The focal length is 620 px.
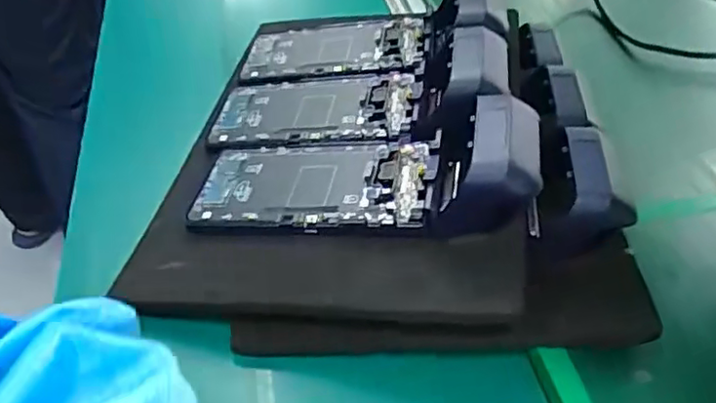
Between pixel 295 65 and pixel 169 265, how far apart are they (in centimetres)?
21.2

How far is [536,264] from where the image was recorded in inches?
15.00

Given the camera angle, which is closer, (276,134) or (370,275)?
(370,275)

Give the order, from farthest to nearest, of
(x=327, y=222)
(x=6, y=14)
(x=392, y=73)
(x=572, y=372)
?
(x=6, y=14) → (x=392, y=73) → (x=327, y=222) → (x=572, y=372)

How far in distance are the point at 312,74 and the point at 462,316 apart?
0.843ft

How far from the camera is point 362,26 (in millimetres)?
548

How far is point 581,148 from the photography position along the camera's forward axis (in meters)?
0.382

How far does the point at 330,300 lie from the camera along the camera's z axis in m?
0.347

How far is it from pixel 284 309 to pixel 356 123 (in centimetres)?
15.4

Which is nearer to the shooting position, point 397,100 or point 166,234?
point 166,234

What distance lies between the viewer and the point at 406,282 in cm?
34.2

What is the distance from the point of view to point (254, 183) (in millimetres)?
416

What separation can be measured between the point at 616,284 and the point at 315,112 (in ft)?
0.781

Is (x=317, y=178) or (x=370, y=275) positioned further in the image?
(x=317, y=178)

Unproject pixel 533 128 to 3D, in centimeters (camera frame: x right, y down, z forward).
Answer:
(10.3, -4.3, 36.3)

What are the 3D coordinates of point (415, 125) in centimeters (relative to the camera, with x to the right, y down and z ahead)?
(3.9, -5.2, 42.3)

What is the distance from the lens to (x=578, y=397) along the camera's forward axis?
33.6 centimetres

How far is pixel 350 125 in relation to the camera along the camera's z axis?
17.51 inches

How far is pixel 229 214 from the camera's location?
0.398m

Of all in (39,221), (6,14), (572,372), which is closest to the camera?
(572,372)

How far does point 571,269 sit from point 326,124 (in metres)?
0.196

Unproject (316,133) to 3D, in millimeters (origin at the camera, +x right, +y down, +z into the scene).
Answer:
(-30, -49, 446)

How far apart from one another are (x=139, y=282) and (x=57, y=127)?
0.660 metres
